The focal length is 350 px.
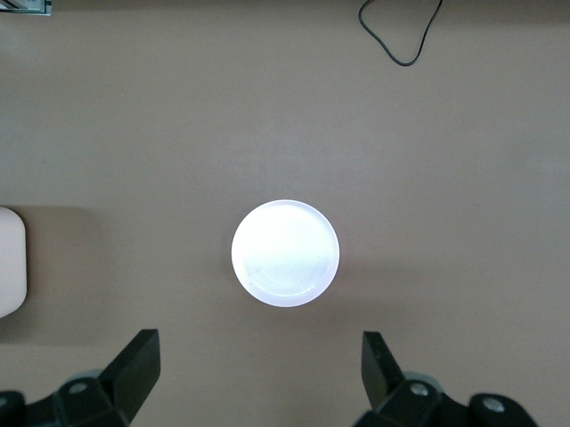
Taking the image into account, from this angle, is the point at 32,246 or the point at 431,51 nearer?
the point at 431,51

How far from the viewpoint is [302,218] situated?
595 mm

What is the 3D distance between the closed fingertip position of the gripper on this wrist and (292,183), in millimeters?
457

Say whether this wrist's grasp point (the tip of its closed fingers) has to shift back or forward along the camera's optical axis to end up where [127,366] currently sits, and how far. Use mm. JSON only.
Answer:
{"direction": "back", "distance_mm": 45}

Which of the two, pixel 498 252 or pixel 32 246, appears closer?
pixel 498 252

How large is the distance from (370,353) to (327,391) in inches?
21.77

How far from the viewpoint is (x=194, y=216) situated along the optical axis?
0.617m

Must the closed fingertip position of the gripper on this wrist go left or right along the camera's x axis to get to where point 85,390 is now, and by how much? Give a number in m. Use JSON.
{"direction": "left", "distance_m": 0.050}

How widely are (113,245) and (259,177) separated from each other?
0.969 feet

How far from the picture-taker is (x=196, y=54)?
0.607m

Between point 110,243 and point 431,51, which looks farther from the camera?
point 110,243

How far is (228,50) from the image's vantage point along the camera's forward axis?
1.982 feet

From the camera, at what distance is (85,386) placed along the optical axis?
106mm

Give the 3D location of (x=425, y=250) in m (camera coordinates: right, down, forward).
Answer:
(0.240, 0.062, 0.598)

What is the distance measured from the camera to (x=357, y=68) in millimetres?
594

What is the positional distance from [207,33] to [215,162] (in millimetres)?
229

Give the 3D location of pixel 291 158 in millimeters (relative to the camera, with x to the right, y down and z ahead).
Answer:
(8, -98, 605)

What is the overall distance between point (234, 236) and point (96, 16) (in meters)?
0.469

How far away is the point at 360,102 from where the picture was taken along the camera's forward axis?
596 millimetres

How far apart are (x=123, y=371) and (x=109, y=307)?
59.4 cm

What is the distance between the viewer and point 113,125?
61.9cm

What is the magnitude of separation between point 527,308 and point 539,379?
0.415ft

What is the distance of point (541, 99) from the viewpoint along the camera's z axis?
1.904 feet

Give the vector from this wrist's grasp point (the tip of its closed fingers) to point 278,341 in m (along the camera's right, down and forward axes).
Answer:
(-0.005, 0.167, 0.453)

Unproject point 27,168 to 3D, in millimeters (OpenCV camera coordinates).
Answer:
(-480, -86, 630)
